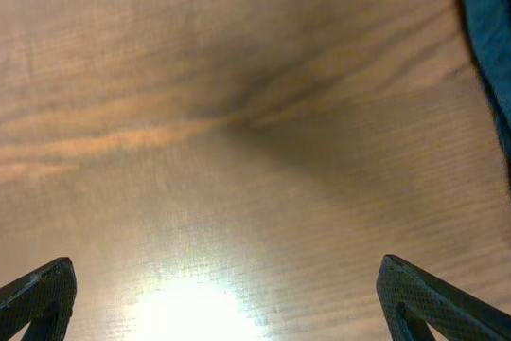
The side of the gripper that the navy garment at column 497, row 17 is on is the right.
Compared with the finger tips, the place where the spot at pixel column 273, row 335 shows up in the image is lower.
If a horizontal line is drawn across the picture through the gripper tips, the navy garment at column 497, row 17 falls above it.
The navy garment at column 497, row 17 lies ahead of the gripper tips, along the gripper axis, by 16.4 centimeters.
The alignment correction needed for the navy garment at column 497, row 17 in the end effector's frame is 18.7 centimeters right and 7.9 centimeters up.
